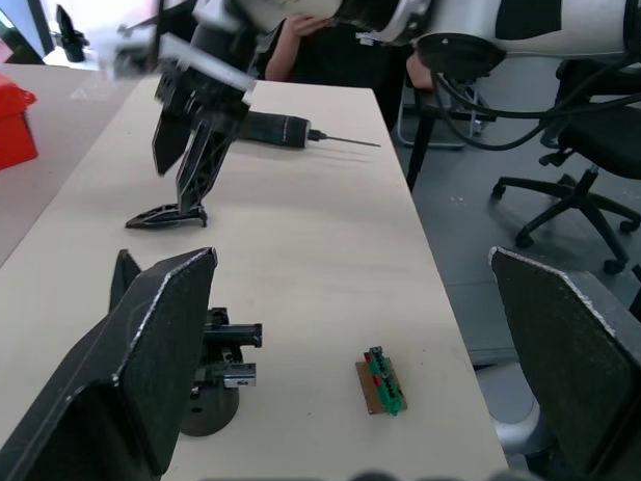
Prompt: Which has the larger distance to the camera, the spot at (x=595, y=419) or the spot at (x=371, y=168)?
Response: The spot at (x=371, y=168) is farther.

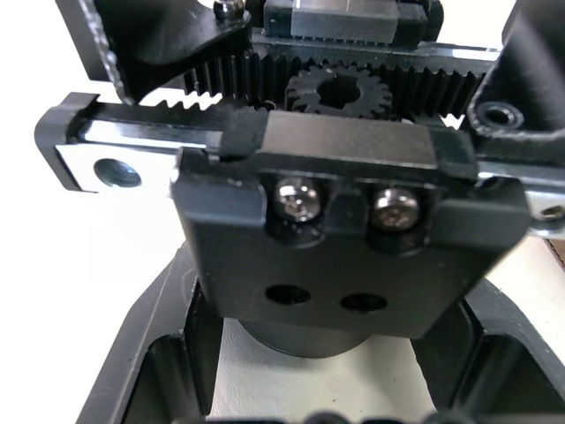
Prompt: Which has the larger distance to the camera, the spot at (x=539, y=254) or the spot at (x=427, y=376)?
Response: The spot at (x=539, y=254) is farther.

